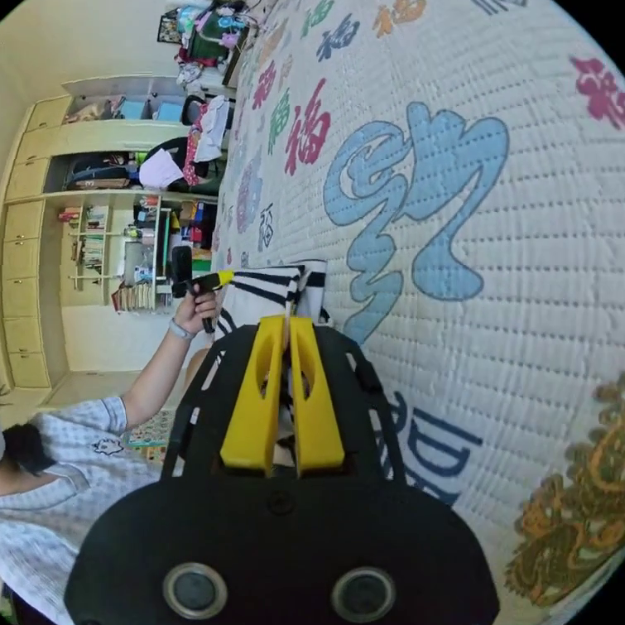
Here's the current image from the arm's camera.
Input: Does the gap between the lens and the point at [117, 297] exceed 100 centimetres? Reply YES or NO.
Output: YES
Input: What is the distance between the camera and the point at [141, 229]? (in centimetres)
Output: 174.5 centimetres
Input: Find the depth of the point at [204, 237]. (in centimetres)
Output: 221.6 centimetres
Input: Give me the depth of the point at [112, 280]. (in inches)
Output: 73.3 inches
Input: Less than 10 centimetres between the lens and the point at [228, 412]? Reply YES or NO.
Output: YES
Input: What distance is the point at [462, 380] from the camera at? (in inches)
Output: 3.6 inches
